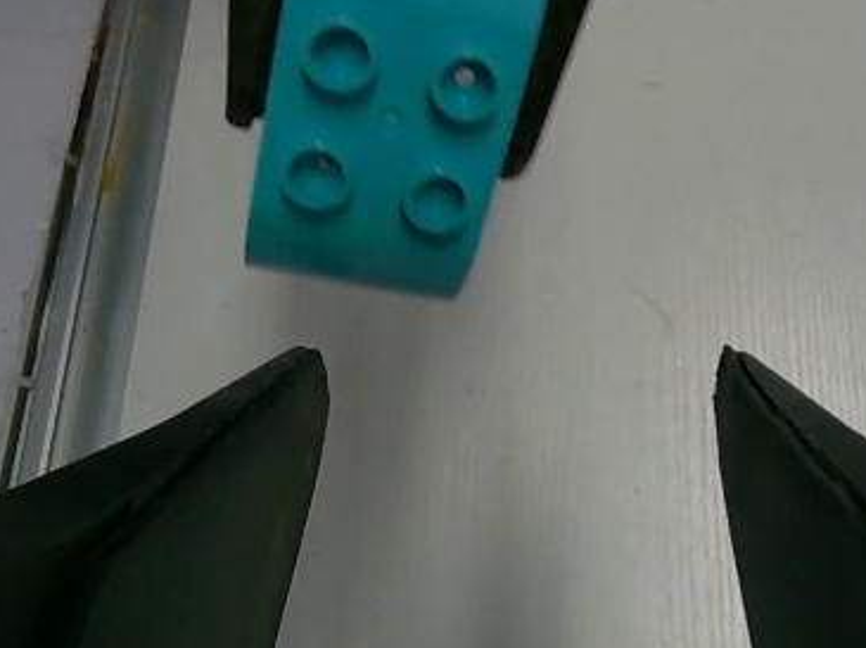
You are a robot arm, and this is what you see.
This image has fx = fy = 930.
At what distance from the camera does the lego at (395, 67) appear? Around 11.9 centimeters.
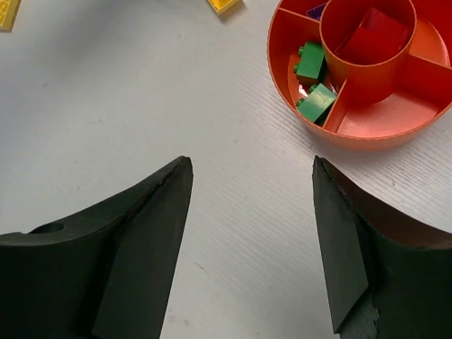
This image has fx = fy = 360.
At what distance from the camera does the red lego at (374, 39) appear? Around 24.2 centimeters.
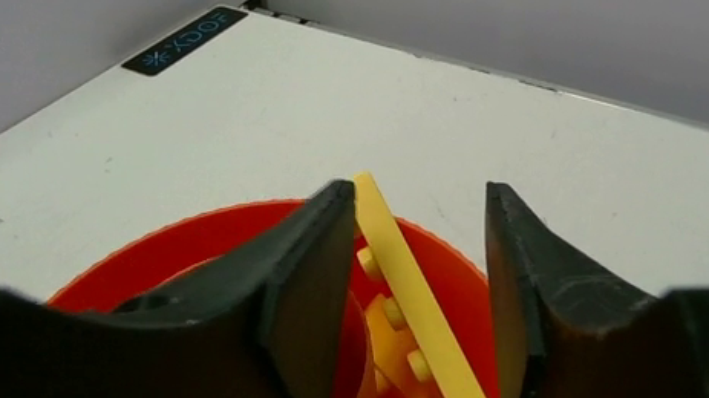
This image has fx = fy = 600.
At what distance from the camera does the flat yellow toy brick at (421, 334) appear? Around 16.0 centimeters.
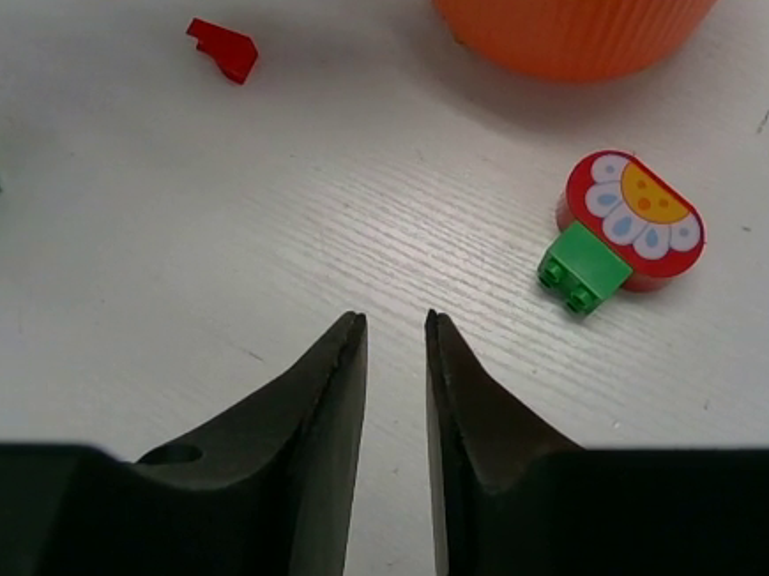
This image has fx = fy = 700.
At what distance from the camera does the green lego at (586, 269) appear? Around 28.5 centimeters.
